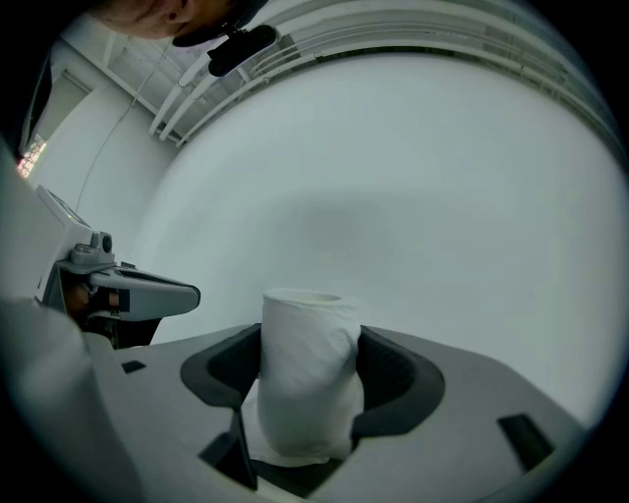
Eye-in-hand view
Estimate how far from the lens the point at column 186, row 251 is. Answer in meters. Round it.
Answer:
0.30m
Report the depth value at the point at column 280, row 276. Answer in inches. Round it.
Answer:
7in
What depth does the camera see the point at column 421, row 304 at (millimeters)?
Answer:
118mm
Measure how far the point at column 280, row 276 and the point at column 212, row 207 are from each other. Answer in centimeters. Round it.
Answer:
27cm
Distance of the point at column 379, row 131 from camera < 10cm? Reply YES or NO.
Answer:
NO
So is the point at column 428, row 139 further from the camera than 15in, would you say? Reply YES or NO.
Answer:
NO
